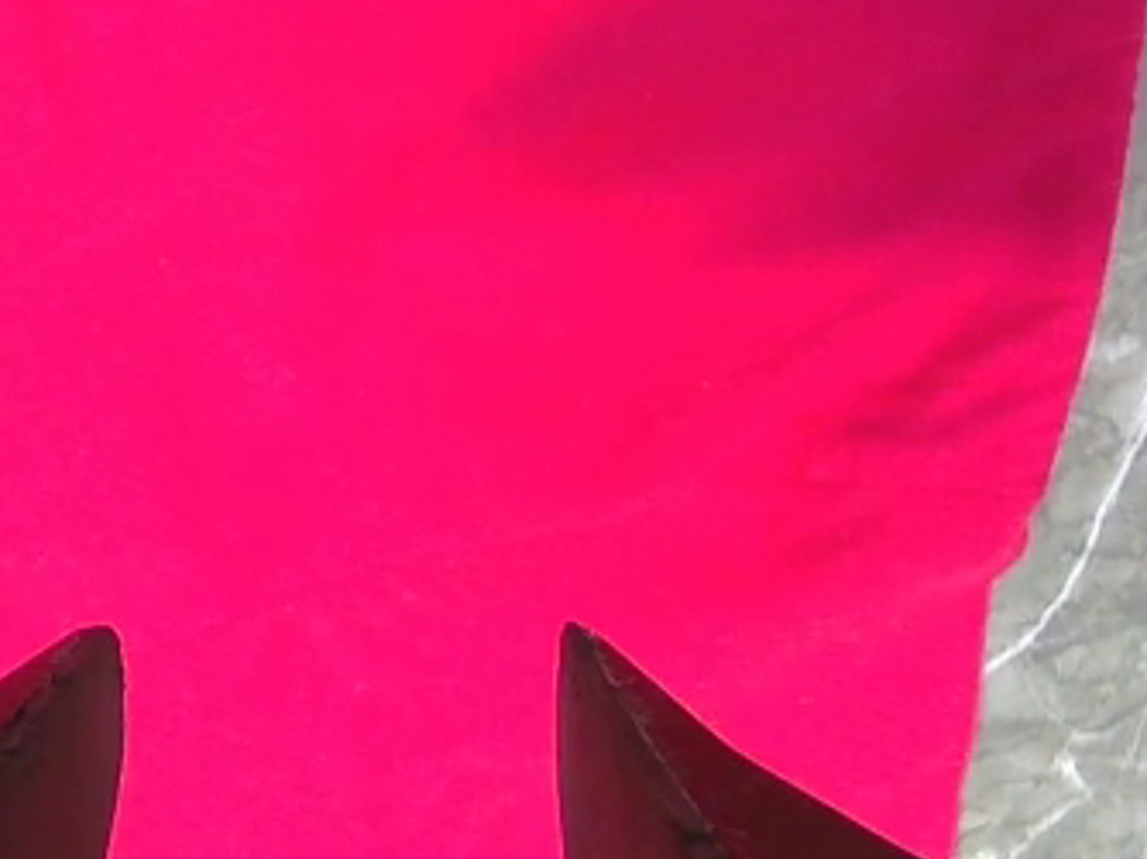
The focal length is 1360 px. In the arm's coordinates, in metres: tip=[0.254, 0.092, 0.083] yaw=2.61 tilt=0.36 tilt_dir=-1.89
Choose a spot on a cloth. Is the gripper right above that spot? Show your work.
Cloth: pixel (334, 194)
Where the gripper would land: (391, 381)
Gap right in the image ≈ -0.007 m
Gap up in the image ≈ 0.030 m
Image right, in the arm's axes = (cos(yaw), sin(yaw)) = (cos(2.61), sin(2.61)) = (-0.862, 0.507)
Image up, in the arm's axes = (-sin(yaw), cos(yaw)) = (-0.507, -0.862)
Move = gap right · image right + gap up · image up = -0.007 · (-0.862, 0.507) + 0.030 · (-0.507, -0.862) = (-0.009, -0.029) m
New position = tip + move = (0.254, 0.092) + (-0.009, -0.029) = (0.245, 0.063) m
Distance to move = √((-0.009)² + (-0.029)²) = 0.030 m
Lined up (within 0.02 m)? 0.030 ≥ 0.02, so no
